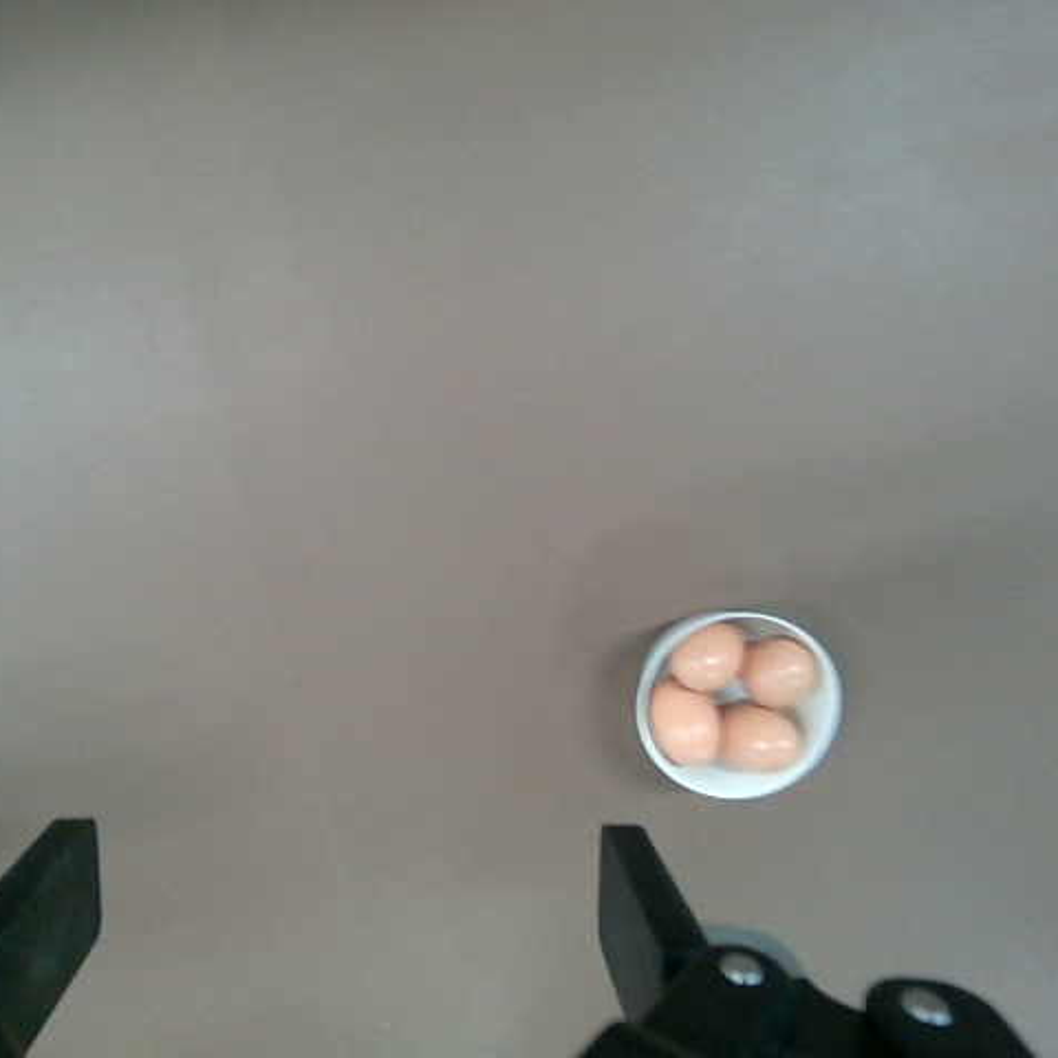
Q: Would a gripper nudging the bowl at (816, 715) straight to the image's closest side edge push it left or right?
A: right
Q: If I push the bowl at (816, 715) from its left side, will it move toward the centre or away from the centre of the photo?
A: away from the centre
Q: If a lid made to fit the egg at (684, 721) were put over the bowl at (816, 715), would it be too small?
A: yes
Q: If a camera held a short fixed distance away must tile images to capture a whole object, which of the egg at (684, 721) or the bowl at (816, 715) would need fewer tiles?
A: the egg
